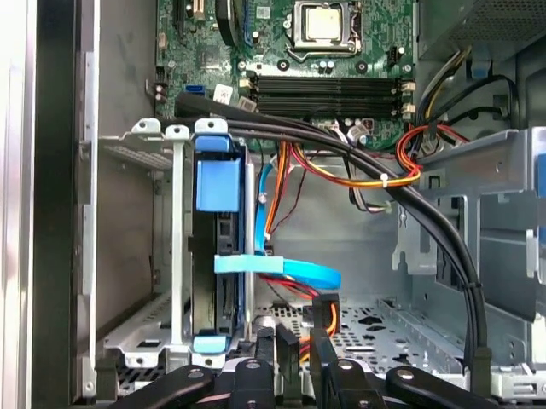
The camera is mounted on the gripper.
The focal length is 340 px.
At what distance from the camera does the drive cage at (161, 256) appear? Answer in a sentence. That's 0.330 m.
What's the as-the-crow-flies distance from the drive cage at (161, 256) to pixel (139, 236)? Answer in a sentence. That's roughly 0.047 m.
the depth at pixel (139, 236)? Tell me briefly. Roughly 0.289 m from the viewpoint.
Compute the norm of the vector from pixel (14, 197) to pixel (108, 160). Tell me briefly. 0.175 m or so.
Work out how far pixel (370, 245) is from the camera's viewpoint. Tell me briefly. Around 0.338 m.
How far does pixel (294, 223) lie from the point of view of this shot? Tell me briefly. 0.336 m, roughly.
farther from camera: pixel (14, 197) than pixel (108, 160)? Reply YES or NO. YES
depth from camera for pixel (158, 158)
Tell me briefly. Around 0.249 m.
